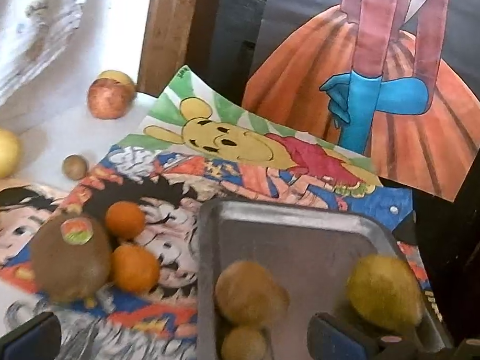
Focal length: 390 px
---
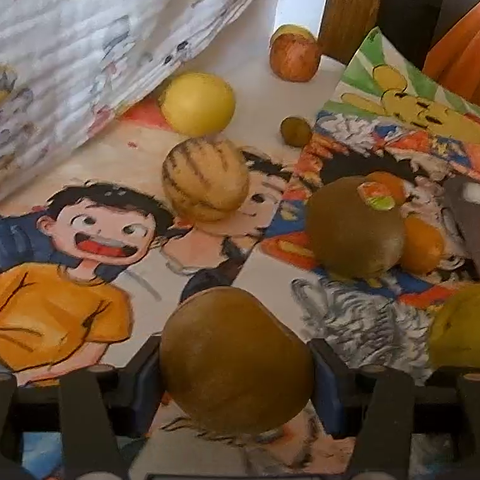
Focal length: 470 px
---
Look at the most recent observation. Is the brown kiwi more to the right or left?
right
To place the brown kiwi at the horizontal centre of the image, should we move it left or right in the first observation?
right
